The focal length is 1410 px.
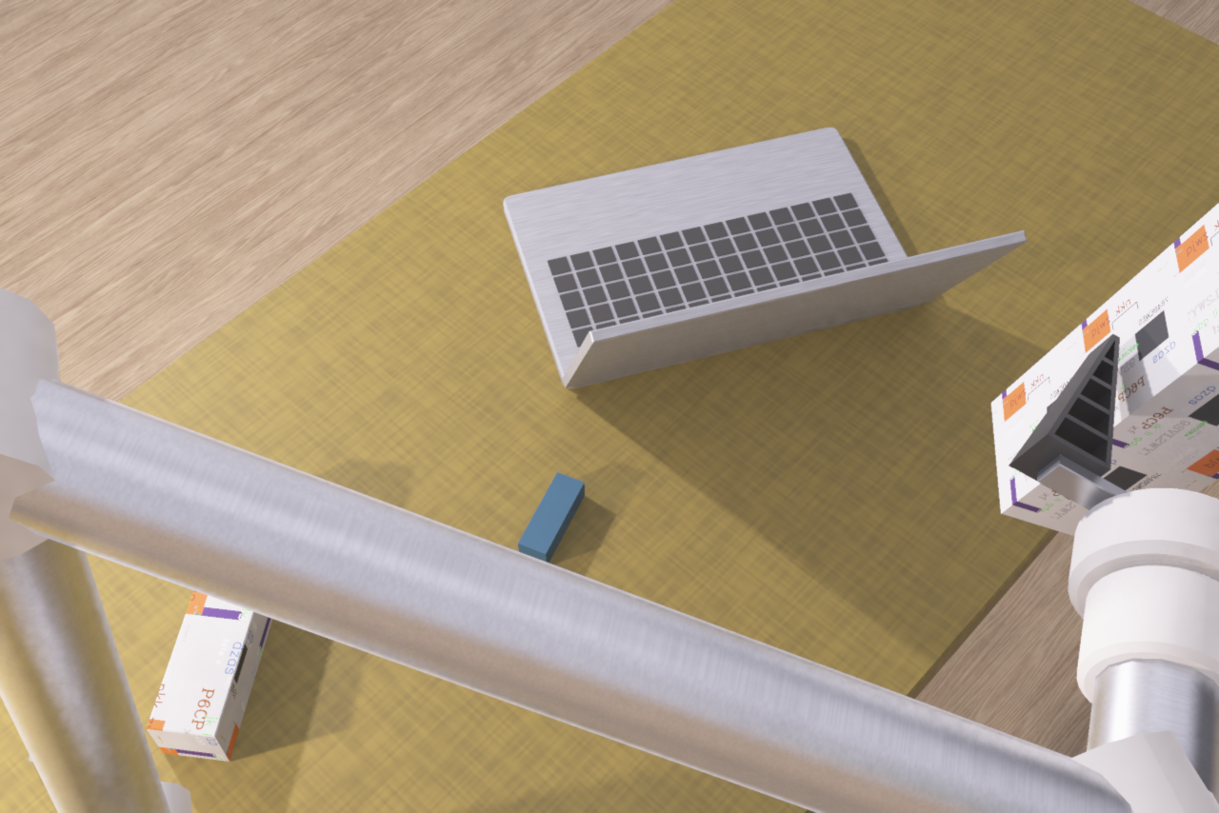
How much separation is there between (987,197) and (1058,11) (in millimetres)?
263

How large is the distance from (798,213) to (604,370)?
24.8 cm

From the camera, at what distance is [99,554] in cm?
45.3

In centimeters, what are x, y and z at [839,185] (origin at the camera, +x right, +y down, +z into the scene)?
(19.3, -18.6, 118.7)

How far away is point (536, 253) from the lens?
1145 mm

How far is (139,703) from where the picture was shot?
933 mm

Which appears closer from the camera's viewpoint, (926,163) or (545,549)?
(545,549)

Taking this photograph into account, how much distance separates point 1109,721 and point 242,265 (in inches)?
67.09

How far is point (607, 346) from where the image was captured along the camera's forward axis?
0.917 metres

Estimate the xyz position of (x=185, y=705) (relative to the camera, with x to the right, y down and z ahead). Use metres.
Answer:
(-0.267, 0.188, 0.888)

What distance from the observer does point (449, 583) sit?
1.486 ft

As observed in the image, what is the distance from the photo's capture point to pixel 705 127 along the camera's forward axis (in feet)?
4.090

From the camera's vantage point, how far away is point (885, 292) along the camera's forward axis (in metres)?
1.005

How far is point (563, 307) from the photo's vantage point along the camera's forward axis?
43.78 inches

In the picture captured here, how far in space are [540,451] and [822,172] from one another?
1.181 ft

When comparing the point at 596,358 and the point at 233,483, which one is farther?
the point at 596,358

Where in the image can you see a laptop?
(719,253)

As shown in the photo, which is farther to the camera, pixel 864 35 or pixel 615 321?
pixel 864 35
